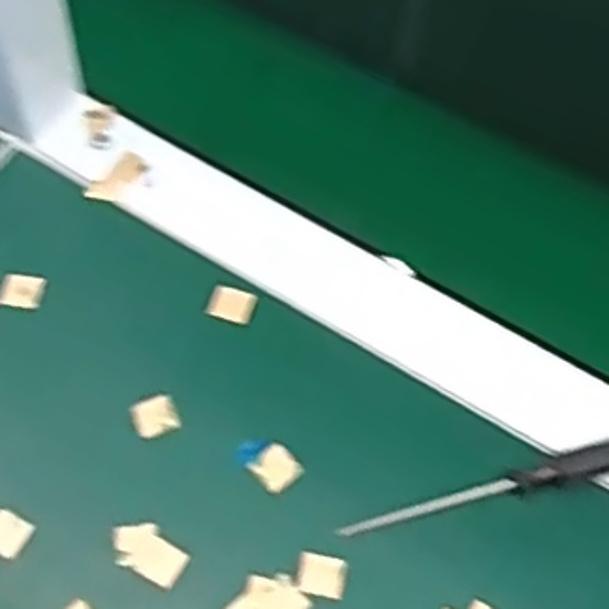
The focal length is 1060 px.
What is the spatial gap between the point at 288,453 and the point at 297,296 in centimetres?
7.9

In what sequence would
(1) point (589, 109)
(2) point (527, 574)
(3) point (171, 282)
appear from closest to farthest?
(2) point (527, 574)
(3) point (171, 282)
(1) point (589, 109)

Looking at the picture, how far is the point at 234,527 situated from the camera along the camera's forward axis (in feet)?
1.414

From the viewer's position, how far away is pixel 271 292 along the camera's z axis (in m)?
0.481

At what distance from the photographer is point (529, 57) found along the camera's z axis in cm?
89.5

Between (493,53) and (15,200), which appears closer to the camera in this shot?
(15,200)

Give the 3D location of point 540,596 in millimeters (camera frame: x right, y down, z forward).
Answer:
(91, 113, 424)

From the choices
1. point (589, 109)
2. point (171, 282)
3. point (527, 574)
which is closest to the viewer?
point (527, 574)

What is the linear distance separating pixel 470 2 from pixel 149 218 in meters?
0.496

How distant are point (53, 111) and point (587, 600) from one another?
32.0 centimetres

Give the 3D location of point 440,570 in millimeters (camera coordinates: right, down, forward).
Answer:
(53, 104, 426)

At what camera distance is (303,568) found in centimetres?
42.4

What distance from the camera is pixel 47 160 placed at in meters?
0.504

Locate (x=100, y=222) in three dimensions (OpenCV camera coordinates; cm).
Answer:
(-9.6, -3.9, 49.1)

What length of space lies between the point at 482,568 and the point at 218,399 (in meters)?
0.127

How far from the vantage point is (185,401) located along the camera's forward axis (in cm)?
45.5

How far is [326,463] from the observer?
445mm

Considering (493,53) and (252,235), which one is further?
(493,53)

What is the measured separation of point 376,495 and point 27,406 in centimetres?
15.3

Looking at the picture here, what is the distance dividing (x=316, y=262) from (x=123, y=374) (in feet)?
0.364

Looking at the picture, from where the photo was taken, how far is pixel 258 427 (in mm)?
450

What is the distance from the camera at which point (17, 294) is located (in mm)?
472
